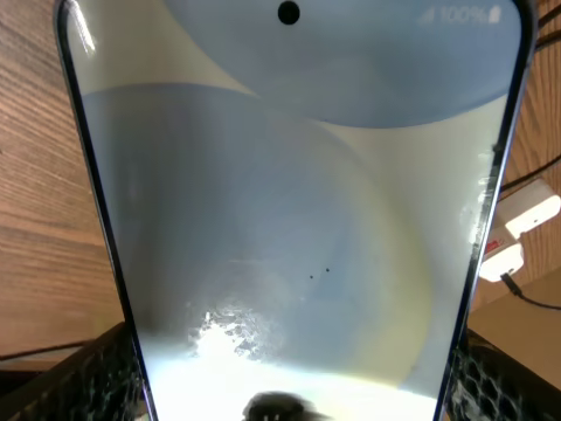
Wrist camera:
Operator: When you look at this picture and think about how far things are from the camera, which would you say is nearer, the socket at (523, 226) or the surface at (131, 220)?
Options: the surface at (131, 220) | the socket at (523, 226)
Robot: the surface at (131, 220)
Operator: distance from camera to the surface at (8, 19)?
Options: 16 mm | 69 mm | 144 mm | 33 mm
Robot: 144 mm
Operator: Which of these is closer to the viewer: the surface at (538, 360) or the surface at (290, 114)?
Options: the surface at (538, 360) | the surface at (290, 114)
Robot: the surface at (290, 114)
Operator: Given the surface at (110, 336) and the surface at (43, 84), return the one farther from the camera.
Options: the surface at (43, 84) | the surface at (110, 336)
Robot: the surface at (43, 84)
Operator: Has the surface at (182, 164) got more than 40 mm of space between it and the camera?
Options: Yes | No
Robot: Yes
